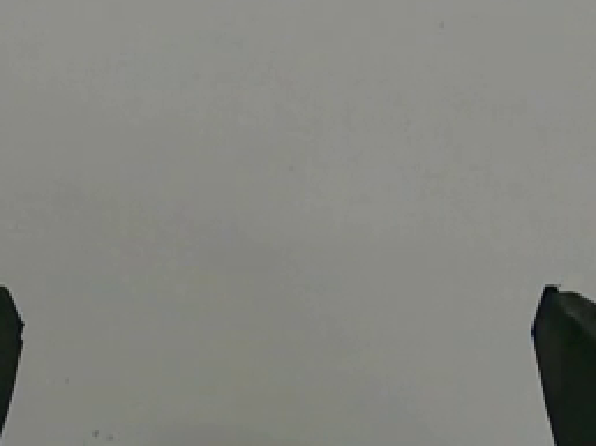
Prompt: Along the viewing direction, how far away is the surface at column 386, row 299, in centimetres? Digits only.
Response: 27.0

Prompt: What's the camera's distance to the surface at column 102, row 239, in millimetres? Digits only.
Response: 283

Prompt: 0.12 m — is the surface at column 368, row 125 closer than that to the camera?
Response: no

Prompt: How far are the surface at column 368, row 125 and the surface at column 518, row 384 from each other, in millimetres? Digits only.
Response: 98

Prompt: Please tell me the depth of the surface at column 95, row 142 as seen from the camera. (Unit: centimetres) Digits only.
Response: 30.1

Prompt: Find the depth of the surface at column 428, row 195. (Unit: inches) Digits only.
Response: 11.3

